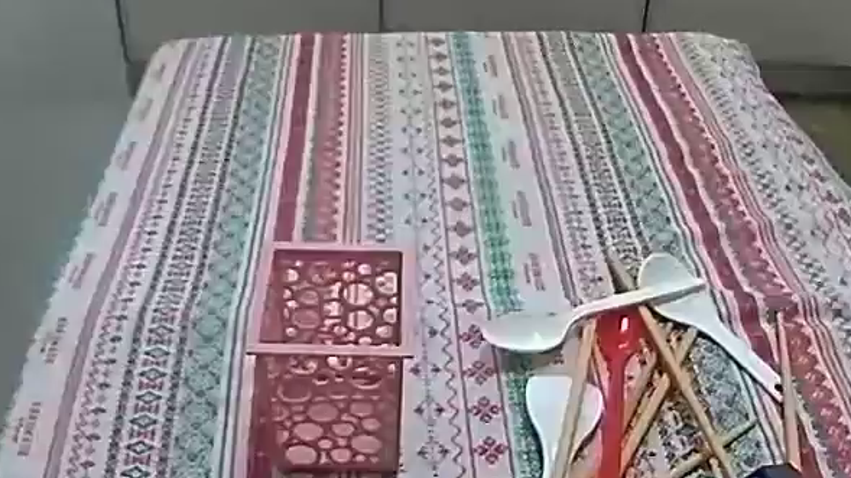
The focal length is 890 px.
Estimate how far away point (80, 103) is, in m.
1.173
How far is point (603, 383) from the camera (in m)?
0.516
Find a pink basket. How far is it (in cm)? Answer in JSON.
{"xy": [340, 403], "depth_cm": 43.3}
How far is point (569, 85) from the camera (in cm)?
79.7
